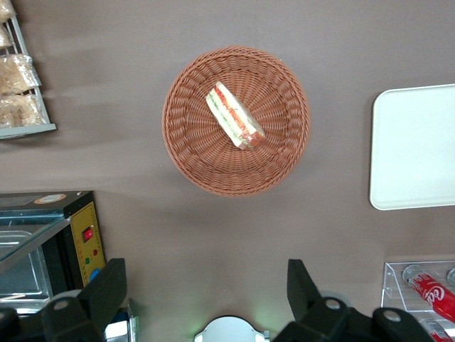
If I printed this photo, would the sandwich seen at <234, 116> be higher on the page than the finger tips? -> Yes.
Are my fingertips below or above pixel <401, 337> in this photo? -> The fingertips appear above pixel <401, 337> in the photo.
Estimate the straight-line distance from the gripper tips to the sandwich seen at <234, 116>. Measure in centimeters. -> 36.8 cm in a straight line.
